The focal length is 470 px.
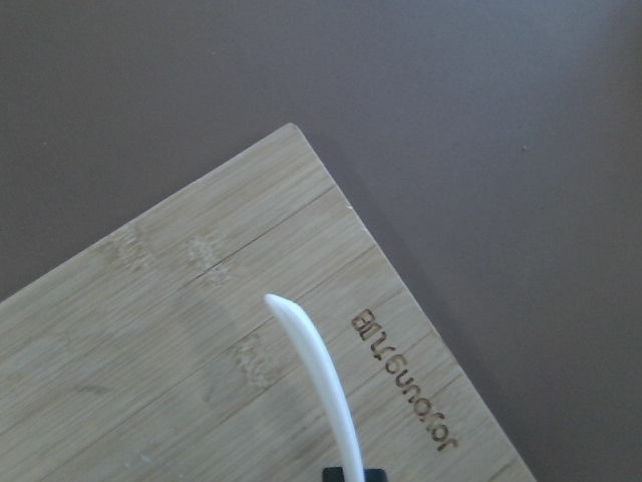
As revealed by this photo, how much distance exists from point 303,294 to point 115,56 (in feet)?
0.438

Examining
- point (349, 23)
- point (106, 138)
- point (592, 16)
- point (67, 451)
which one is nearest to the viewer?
point (67, 451)

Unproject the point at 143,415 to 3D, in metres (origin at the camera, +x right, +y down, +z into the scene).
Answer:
(-0.068, 0.066, 0.179)

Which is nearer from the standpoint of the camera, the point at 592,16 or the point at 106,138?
the point at 106,138

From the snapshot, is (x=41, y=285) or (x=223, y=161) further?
(x=223, y=161)

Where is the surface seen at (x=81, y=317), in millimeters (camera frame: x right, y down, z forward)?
(-92, 28, 179)

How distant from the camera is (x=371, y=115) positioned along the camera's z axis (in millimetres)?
223

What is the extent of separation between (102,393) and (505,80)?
232 millimetres

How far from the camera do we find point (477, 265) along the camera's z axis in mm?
225

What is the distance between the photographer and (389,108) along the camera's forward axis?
0.737 feet

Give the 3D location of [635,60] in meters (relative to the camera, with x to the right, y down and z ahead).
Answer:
(0.170, -0.099, 0.251)

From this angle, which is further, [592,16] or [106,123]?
[592,16]

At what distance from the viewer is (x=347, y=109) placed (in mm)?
221

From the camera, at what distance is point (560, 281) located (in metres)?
0.231

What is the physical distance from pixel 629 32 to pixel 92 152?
28.1 centimetres

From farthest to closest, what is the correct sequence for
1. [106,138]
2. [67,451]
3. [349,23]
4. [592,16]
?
[592,16]
[349,23]
[106,138]
[67,451]

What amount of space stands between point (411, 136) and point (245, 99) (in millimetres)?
80

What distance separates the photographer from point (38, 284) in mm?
178

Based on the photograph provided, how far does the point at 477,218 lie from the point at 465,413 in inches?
3.55

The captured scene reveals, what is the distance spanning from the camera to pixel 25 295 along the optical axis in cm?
17.7

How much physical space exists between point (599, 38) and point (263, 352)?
23.8 cm

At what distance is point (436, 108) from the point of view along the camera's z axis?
22.9 centimetres

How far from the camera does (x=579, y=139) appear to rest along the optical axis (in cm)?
24.1
